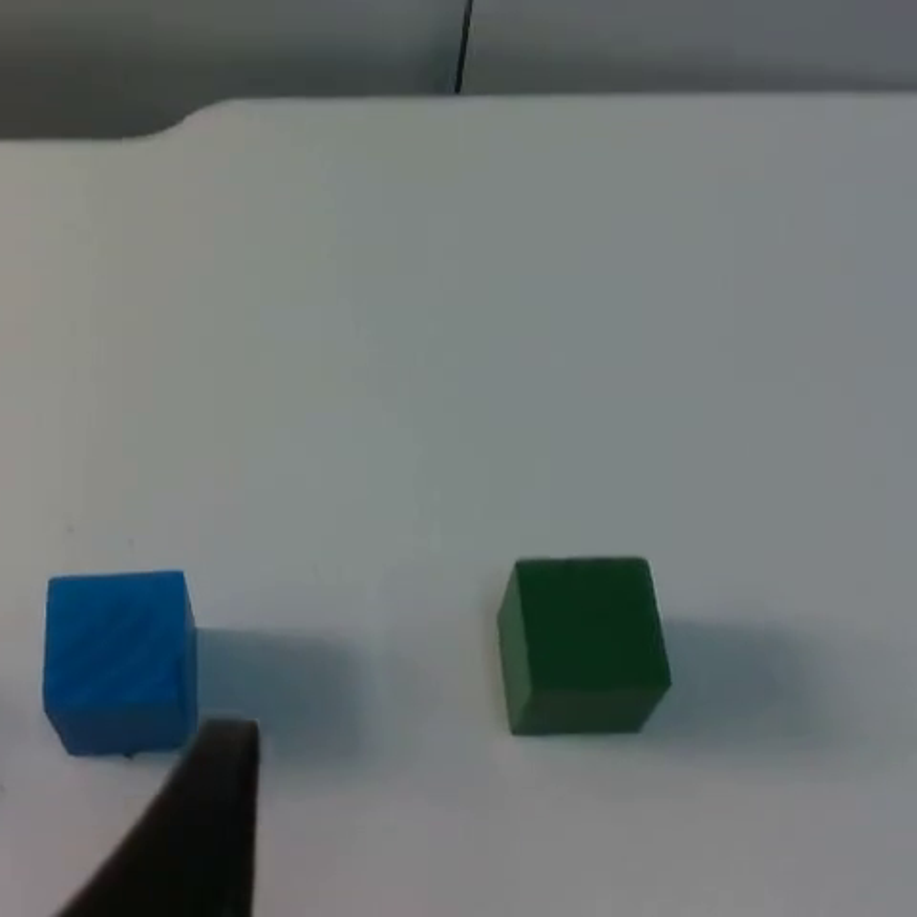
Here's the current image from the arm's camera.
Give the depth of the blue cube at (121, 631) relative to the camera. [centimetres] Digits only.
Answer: 41
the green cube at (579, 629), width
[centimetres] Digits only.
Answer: 6
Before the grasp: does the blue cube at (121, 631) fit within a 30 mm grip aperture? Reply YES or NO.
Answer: NO
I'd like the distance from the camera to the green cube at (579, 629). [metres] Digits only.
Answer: 0.41
